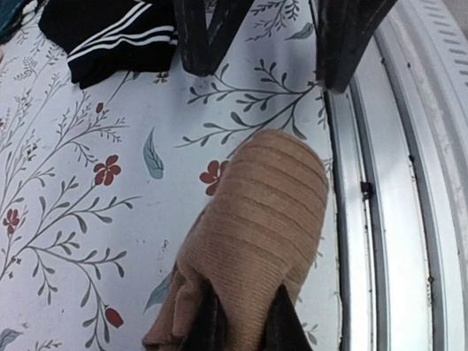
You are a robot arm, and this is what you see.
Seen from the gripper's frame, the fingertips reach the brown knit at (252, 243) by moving 0.2 cm to the right, 2.6 cm up and 0.0 cm forward.
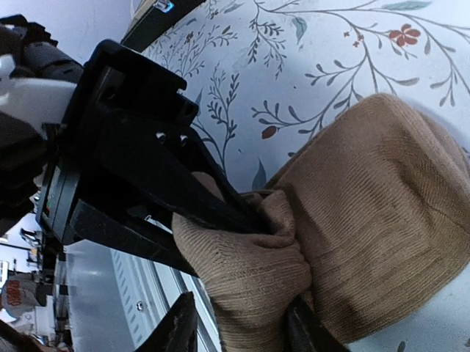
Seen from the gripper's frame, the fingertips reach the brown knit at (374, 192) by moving 4.8 cm to the right, 4.8 cm up and 0.6 cm forward.
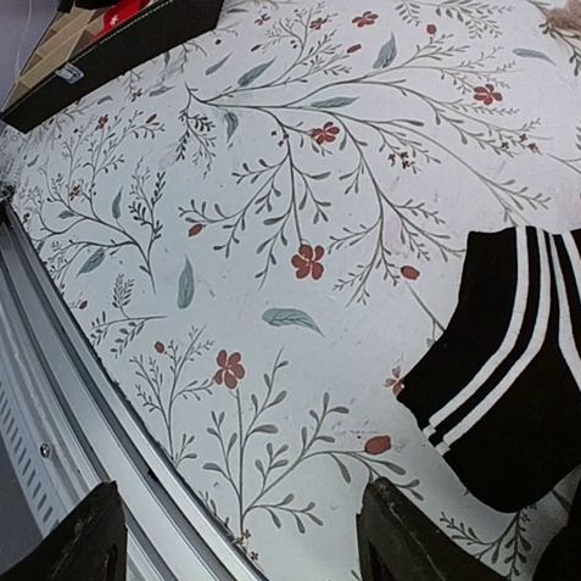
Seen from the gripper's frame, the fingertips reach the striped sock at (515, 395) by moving 9.3 cm to the right, 0.6 cm up and 2.7 cm forward.
